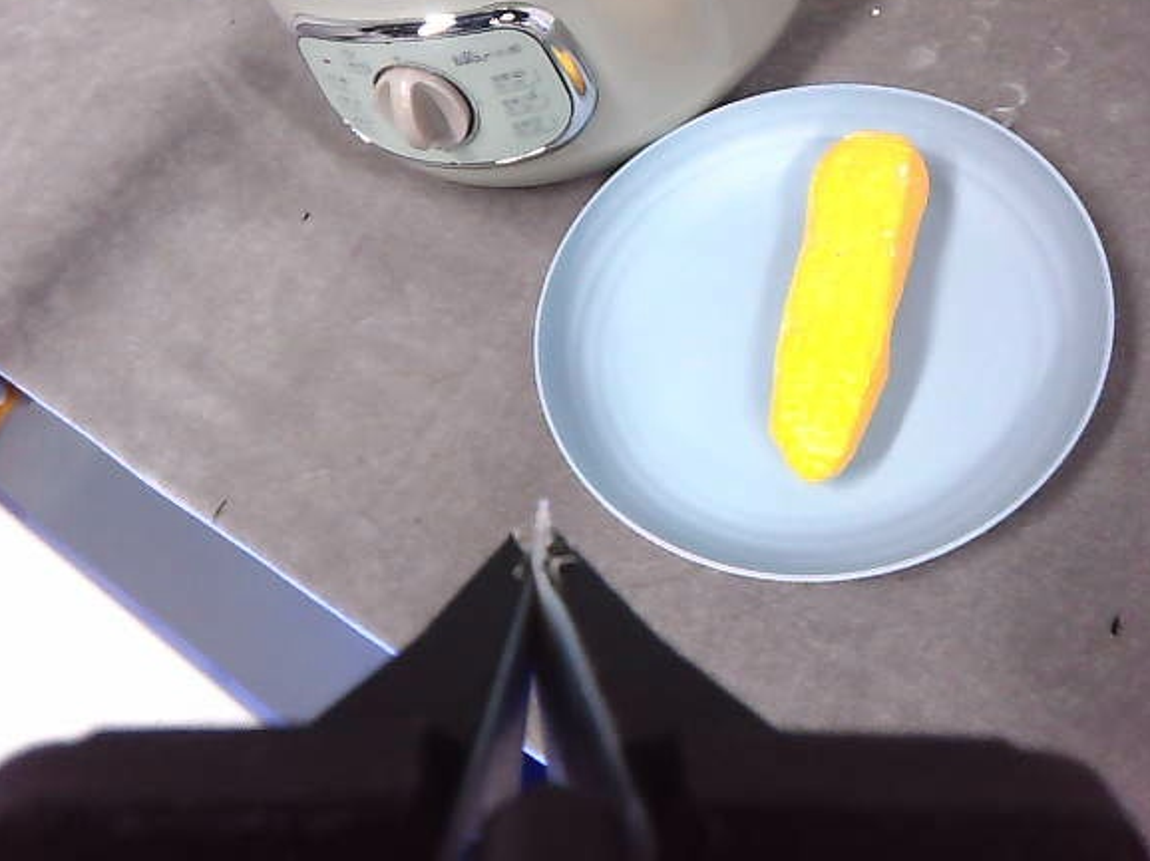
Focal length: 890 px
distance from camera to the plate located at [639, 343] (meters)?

Close to 0.366 meters.

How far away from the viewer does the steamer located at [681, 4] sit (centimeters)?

The camera is 33.2 centimeters from the steamer located at [681, 4].

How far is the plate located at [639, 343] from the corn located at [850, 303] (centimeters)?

I'd say 8.8 centimeters.

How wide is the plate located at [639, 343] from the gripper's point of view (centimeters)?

roughly 19.9 centimeters

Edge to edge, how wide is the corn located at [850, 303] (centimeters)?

Around 3.6 centimeters, I'd say.

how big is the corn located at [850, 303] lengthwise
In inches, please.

Best guess, 5.1 inches.

